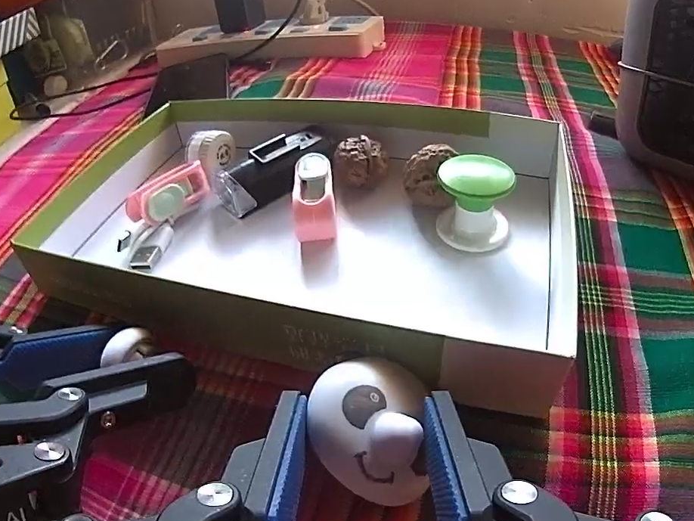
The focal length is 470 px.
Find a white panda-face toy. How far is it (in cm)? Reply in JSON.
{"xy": [365, 407], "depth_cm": 11.9}
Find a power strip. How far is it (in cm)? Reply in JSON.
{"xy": [345, 35], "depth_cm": 38.7}
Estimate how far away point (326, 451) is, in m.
0.118
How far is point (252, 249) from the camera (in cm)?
21.2
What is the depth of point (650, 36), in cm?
18.8
